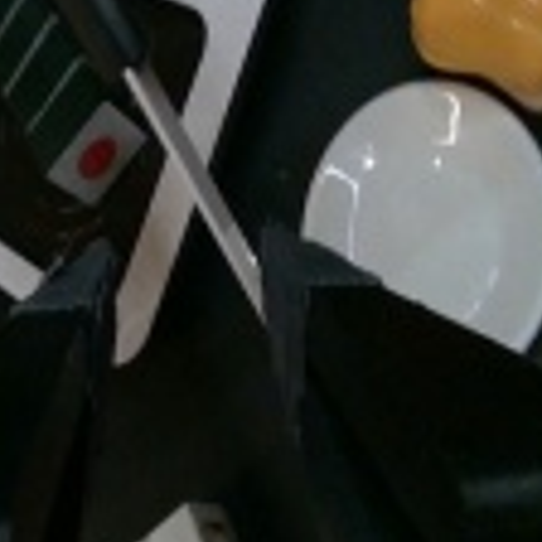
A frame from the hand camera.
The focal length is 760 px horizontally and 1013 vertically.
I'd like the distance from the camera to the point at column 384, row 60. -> Roughly 34.0 cm.
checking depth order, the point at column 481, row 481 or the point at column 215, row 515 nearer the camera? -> The point at column 481, row 481.
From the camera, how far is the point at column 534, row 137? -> Roughly 31.3 cm.
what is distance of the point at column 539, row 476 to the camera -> Roughly 8.0 cm.
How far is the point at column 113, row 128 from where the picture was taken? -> Roughly 32.2 cm.
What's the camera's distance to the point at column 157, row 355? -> Roughly 34.6 cm.
